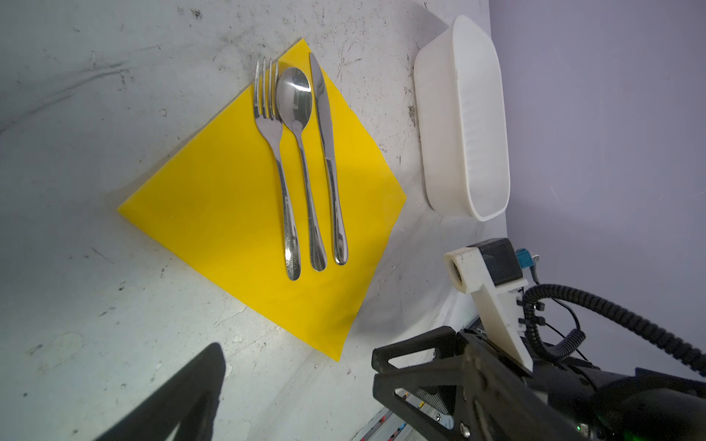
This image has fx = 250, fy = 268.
So is the fork at (x=268, y=123) left of the fingers, or right of them?
1: left
2: right
1

Give the up/down error between the gripper's forward axis and the spoon at (x=292, y=94), measured in the wrist camera view.
1: up by 8.0 cm
2: down by 8.0 cm
1

What's the sideways correction so the jaws line up with the knife at (x=320, y=86)?
1: right by 2.2 cm
2: left by 2.2 cm
2

Tell me how far into the scene the spoon at (x=292, y=94) sits, measured from the camera.
1: 21.5 cm
2: 15.2 cm
1

Where does the fork at (x=268, y=123) lie vertically with respect to the gripper's line of approach, according to the wrist camera?
1: down by 6.1 cm
2: up by 6.1 cm
2

does the gripper need to shift left to line up with the spoon at (x=292, y=94)
1: No
2: Yes
2

If the end effector travels 10 cm straight along where it's pointed, does it stop short of the fork at (x=268, y=123)?
1: Yes
2: No
1

